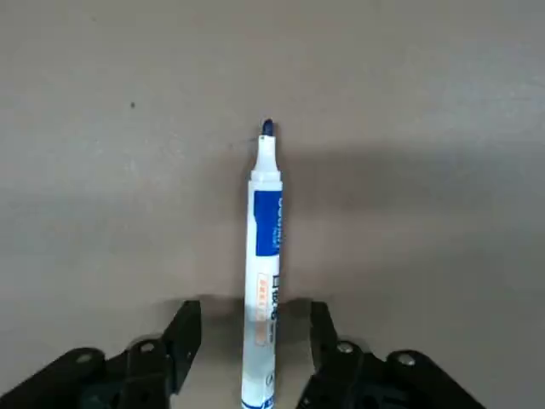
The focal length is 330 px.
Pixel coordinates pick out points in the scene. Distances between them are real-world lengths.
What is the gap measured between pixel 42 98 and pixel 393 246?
17.3 centimetres

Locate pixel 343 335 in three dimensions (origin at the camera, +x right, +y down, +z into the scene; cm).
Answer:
(3.3, 6.0, 15.8)

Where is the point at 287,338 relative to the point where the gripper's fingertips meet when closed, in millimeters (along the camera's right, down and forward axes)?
(15, 12, 3)

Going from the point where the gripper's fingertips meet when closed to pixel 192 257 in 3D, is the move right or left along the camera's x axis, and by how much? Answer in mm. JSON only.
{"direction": "left", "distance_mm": 30}

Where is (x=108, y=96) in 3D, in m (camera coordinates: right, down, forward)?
(-0.074, -0.050, 0.147)

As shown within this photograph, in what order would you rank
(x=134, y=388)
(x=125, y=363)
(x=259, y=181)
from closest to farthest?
(x=134, y=388), (x=125, y=363), (x=259, y=181)

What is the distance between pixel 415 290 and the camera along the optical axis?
0.510 feet

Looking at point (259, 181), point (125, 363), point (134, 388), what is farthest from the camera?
point (259, 181)

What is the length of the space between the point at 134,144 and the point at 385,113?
11.4 cm

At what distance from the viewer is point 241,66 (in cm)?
14.5

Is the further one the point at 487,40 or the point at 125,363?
the point at 487,40

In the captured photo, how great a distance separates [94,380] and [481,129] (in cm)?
17.7

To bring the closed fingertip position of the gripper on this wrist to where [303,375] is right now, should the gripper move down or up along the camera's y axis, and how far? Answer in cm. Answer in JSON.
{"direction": "down", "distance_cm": 3.0}

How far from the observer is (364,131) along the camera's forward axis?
0.483ft

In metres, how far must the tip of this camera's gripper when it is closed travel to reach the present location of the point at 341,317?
0.04

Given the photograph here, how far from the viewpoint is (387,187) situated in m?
0.15

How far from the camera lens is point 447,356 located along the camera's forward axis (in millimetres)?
159

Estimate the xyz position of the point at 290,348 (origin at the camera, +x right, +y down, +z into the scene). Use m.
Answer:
(0.008, 0.068, 0.159)

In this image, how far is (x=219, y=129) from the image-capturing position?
0.15 m

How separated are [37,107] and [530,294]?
0.24 metres

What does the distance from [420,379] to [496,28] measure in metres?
0.15

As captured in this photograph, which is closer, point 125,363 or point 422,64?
point 125,363

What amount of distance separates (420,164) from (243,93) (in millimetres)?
85

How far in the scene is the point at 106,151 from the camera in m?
0.15

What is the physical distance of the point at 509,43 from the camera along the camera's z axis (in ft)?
0.47

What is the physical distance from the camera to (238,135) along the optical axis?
148 mm

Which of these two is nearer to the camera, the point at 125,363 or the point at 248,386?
the point at 125,363
